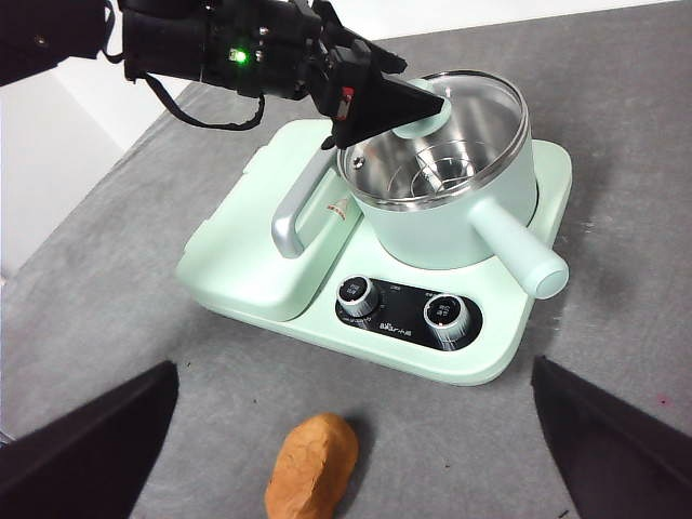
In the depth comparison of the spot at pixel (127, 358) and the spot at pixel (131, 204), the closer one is the spot at pixel (127, 358).
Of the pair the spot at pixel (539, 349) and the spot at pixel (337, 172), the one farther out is the spot at pixel (337, 172).
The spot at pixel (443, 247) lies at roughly 397 mm from the camera.
